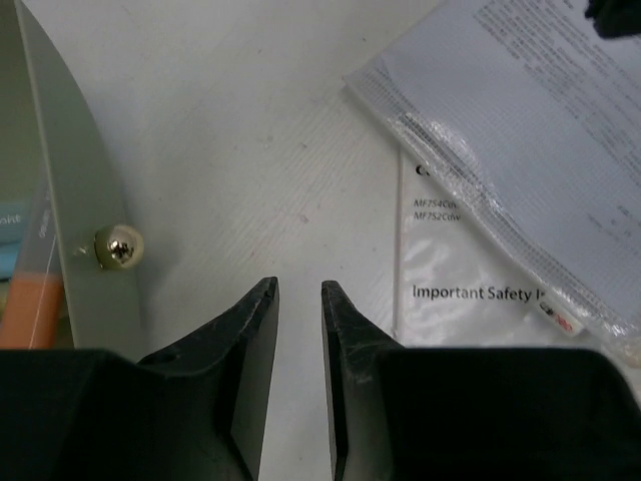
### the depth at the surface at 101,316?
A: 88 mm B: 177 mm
B

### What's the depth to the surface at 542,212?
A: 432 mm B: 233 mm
B

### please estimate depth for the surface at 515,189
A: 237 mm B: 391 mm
A

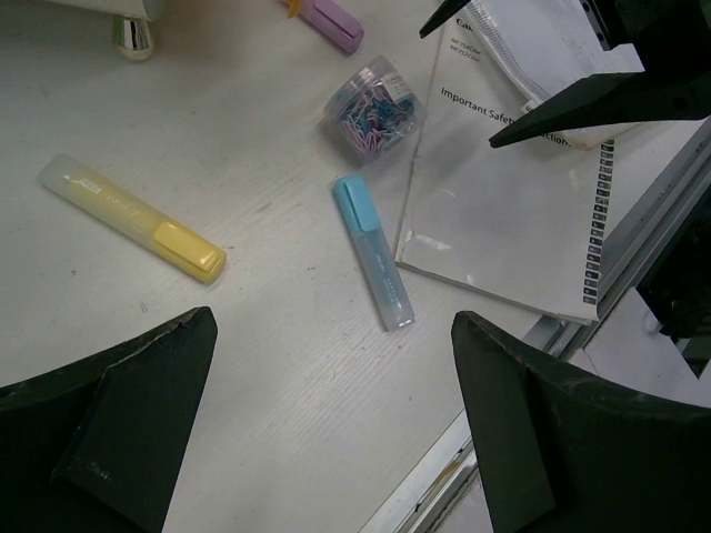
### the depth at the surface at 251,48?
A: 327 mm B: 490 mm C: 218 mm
A

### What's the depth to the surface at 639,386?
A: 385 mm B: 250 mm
A

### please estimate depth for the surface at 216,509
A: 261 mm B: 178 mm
A

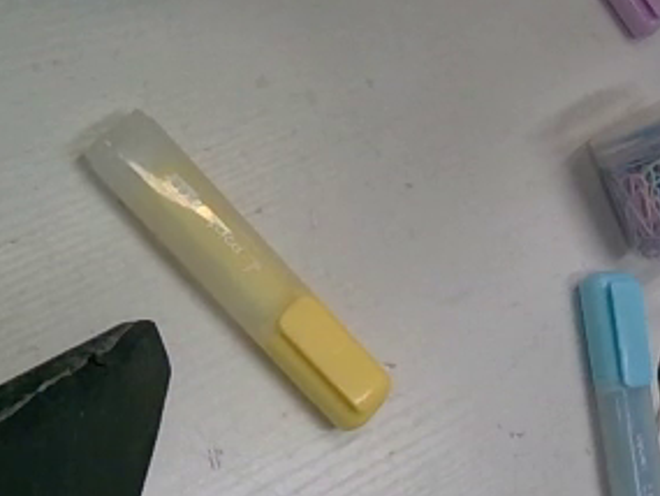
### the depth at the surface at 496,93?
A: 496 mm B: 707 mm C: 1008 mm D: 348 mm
D

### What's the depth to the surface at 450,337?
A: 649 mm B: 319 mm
B

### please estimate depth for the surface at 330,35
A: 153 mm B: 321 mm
B

